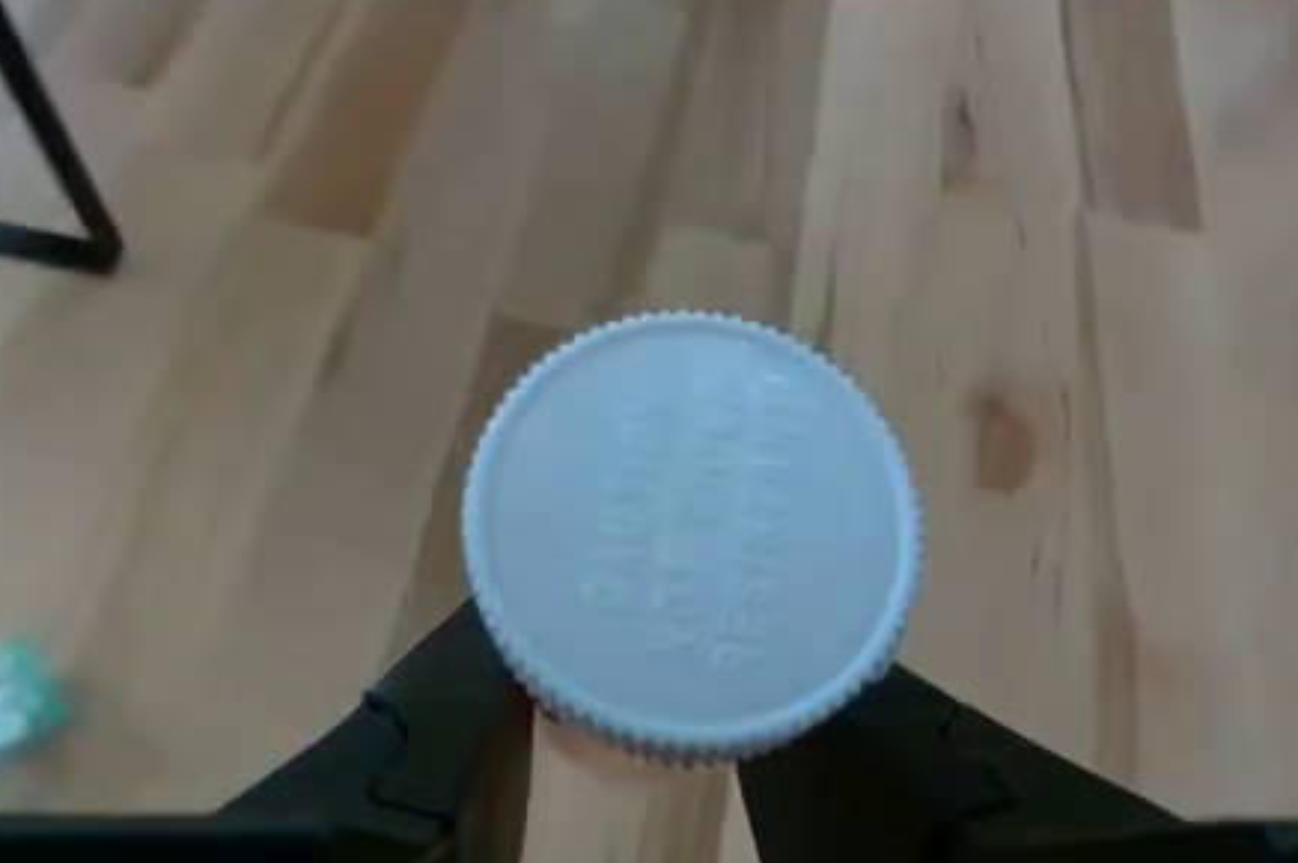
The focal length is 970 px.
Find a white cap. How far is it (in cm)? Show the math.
Pixel: (692, 513)
Opposite edges: (590, 331), (793, 736)
Apparent size = √((793 - 590)² + (736 - 331)²) = 453 px
Real size ≈ 3.4 cm
Depth = focal length × real size / apparent size = 970 × 3.4 / 453 = 7.3 cm
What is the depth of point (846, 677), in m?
0.07
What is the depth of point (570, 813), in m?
0.22
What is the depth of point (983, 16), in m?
0.37
